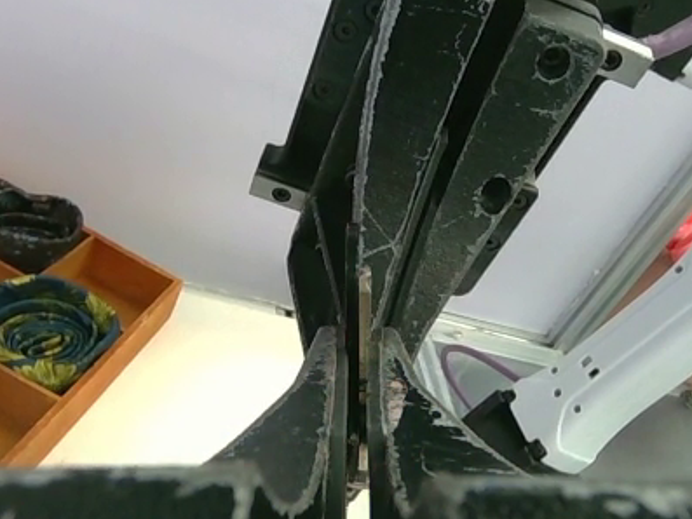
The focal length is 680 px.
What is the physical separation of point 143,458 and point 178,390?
7.5cm

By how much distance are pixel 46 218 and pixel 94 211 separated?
8.6 cm

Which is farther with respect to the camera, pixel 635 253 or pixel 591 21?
pixel 635 253

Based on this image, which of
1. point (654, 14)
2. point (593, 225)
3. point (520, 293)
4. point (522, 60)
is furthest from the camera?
point (520, 293)

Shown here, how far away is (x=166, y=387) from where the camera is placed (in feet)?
1.897

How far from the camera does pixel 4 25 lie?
56.5cm

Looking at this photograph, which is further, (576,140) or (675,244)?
(675,244)

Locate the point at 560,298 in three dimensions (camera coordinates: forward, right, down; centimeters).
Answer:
(84.7, 27.0, 4.9)

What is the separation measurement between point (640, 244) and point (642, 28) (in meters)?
0.608

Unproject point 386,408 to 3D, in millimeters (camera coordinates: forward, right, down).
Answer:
(96, 6, 21)

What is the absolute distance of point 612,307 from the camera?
841 mm

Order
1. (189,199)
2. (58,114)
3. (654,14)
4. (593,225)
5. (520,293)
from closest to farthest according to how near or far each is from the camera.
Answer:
(654,14) < (58,114) < (189,199) < (593,225) < (520,293)

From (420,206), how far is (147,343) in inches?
19.47

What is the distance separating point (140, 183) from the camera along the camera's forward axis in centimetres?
67.0

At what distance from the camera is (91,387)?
1.662ft

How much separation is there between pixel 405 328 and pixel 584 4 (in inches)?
3.40

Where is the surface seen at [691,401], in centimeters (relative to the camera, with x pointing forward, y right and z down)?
(92.2, 47.7, 19.7)

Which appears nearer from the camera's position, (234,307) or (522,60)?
(522,60)

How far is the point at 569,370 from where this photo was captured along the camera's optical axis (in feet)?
1.559

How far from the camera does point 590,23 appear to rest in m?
0.149

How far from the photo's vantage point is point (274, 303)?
0.786m

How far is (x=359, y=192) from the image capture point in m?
0.159

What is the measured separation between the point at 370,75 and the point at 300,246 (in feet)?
0.225
